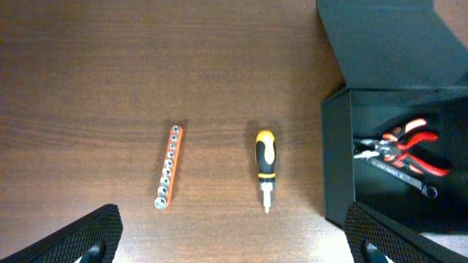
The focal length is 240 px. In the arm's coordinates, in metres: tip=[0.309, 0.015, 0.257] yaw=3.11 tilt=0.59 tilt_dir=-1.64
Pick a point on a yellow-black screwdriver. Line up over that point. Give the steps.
Yellow-black screwdriver: at (265, 147)
Spot straight below the gripper: (229, 178)
Offset right in the picture: about 0.052 m
Offset up in the picture: about 0.046 m
Picture right, in the arm's axes = (cos(yaw), sin(yaw)) = (cos(3.11), sin(3.11)) = (-1.000, 0.032)
Picture up, in the arm's axes = (-sin(yaw), cos(yaw)) = (-0.032, -1.000)
Move = offset right * picture right + offset up * picture up = 0.052 * (-1.000, 0.032) + 0.046 * (-0.032, -1.000) = (-0.053, -0.044) m
Target = tip + move = (0.309, 0.015) + (-0.053, -0.044) = (0.256, -0.029) m
Length of the move = sqrt((-0.053)^2 + (-0.044)^2) = 0.069 m
Lined up already (within 0.02 m)? 0.069 >= 0.02, so no
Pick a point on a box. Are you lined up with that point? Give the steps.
Box: at (402, 55)
Spot straight below the gripper: (229, 178)
Offset right in the picture: about 0.245 m
Offset up in the picture: about 0.176 m
Picture right, in the arm's axes = (cos(yaw), sin(yaw)) = (cos(3.11), sin(3.11)) = (-1.000, 0.032)
Picture up, in the arm's axes = (-sin(yaw), cos(yaw)) = (-0.032, -1.000)
Move = offset right * picture right + offset up * picture up = 0.245 * (-1.000, 0.032) + 0.176 * (-0.032, -1.000) = (-0.251, -0.168) m
Target = tip + move = (0.309, 0.015) + (-0.251, -0.168) = (0.058, -0.153) m
Length of the move = sqrt((-0.251)^2 + (-0.168)^2) = 0.302 m
Lined up (within 0.02 m)? 0.302 >= 0.02, so no
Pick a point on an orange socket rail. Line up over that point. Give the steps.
Orange socket rail: at (172, 150)
Spot straight below the gripper: (229, 178)
Offset right in the picture: about -0.083 m
Offset up in the picture: about 0.041 m
Picture right, in the arm's axes = (cos(yaw), sin(yaw)) = (cos(3.11), sin(3.11)) = (-1.000, 0.032)
Picture up, in the arm's axes = (-sin(yaw), cos(yaw)) = (-0.032, -1.000)
Move = offset right * picture right + offset up * picture up = -0.083 * (-1.000, 0.032) + 0.041 * (-0.032, -1.000) = (0.082, -0.044) m
Target = tip + move = (0.309, 0.015) + (0.082, -0.044) = (0.391, -0.029) m
Length of the move = sqrt(0.082^2 + (-0.044)^2) = 0.093 m
Lined up already (within 0.02 m)? 0.093 >= 0.02, so no
